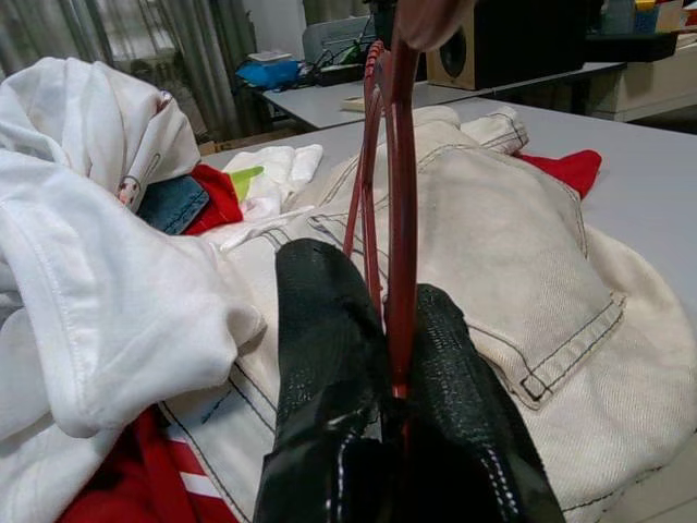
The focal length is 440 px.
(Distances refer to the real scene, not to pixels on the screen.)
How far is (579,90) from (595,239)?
0.859 m

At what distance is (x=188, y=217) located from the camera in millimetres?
320

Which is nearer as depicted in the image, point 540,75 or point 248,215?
point 248,215

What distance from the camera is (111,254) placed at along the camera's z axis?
18.0cm

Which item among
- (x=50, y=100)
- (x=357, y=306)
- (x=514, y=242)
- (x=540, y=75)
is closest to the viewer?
(x=357, y=306)

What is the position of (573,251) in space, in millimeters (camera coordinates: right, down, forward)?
(106, -2, 212)

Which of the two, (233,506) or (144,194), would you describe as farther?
(144,194)

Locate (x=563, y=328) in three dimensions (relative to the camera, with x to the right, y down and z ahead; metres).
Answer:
(0.083, 0.029, 0.173)

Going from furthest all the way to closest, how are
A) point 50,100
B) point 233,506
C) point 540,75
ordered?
point 540,75
point 50,100
point 233,506

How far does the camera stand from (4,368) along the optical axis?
0.179 metres

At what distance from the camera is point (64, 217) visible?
196 mm

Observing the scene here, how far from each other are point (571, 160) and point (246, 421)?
0.402 metres

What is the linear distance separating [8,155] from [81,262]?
0.087 metres

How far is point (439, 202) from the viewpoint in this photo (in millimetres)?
250

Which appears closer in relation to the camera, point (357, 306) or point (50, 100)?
point (357, 306)

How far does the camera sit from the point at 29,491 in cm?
16.4

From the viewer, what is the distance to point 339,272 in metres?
0.079

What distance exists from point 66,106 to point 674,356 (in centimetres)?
36.2

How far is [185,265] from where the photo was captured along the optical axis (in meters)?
0.181

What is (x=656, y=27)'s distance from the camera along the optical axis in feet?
3.158

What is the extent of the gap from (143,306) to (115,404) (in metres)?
0.034

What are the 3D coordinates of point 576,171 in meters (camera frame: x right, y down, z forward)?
(0.214, -0.079, 0.420)

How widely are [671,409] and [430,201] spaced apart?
14.6cm
